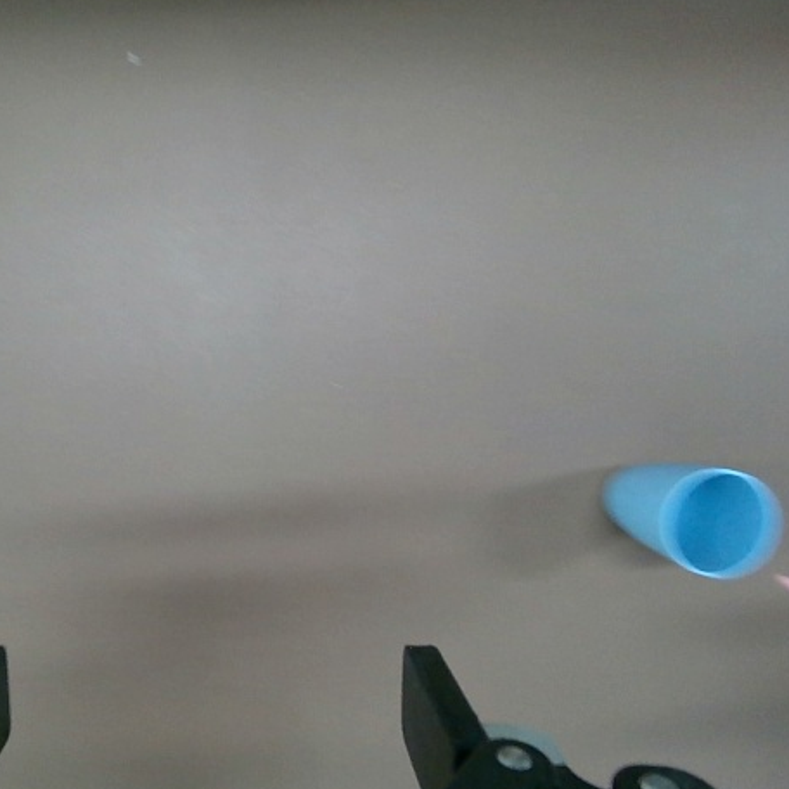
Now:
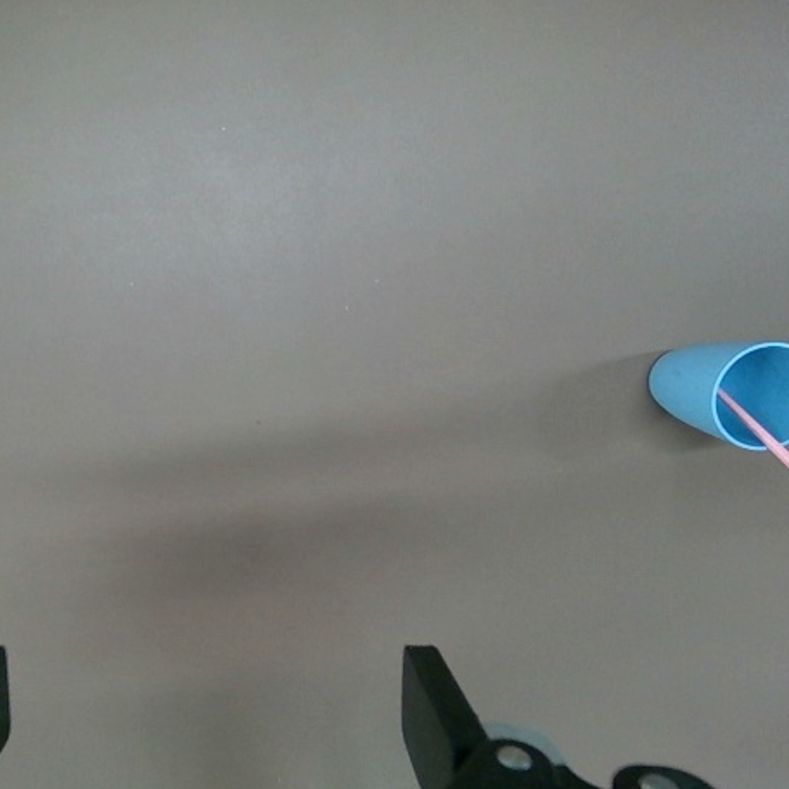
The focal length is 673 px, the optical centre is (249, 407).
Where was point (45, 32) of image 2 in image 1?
[23, 130]
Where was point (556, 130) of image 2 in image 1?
[512, 250]
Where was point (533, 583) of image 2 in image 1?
[487, 698]
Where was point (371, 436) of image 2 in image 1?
[325, 539]
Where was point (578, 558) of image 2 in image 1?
[533, 672]
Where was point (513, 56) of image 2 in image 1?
[472, 179]
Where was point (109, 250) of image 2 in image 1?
[72, 340]
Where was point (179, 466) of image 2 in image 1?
[129, 560]
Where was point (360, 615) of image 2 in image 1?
[309, 724]
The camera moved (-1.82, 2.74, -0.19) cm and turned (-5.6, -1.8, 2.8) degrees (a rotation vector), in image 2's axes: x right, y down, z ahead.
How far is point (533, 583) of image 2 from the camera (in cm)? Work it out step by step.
In image 1: (487, 698)
Lens distortion: small
With the camera's turn undone = (487, 698) rotated by (5.6, 1.8, -2.8) degrees = (514, 614)
Disparity in y = 614 - 583 = 31 px
Pixels from centre = 614 - 407 = 207 px
Depth = (focal length × move down - pixels from centre × move ahead) / disparity = (673 × 2.74 - 207 × (-0.19)) / 31 = (1844.02 - (-39.33)) / 31 = 1883.35 / 31 = 60.8 cm
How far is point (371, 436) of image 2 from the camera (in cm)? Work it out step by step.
In image 1: (325, 539)
Lens distortion: small
With the camera's turn undone = (325, 539) rotated by (5.6, 1.8, -2.8) degrees = (350, 468)
Disparity in y = 468 - 436 = 32 px
Pixels from centre = 468 - 407 = 61 px
Depth = (focal length × move down - pixels from centre × move ahead) / disparity = (673 × 2.74 - 61 × (-0.19)) / 32 = (1844.02 - (-11.59)) / 32 = 1855.61 / 32 = 58.0 cm
